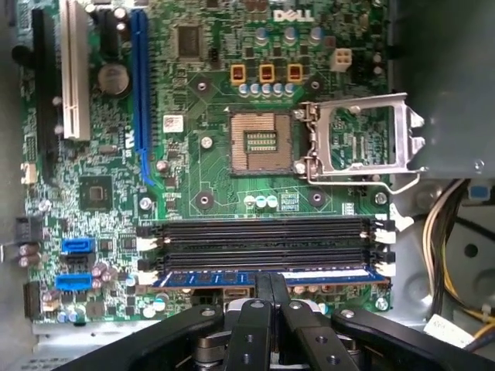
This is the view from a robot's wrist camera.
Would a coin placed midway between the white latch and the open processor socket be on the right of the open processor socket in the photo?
Yes.
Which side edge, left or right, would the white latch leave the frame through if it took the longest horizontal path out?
Left.
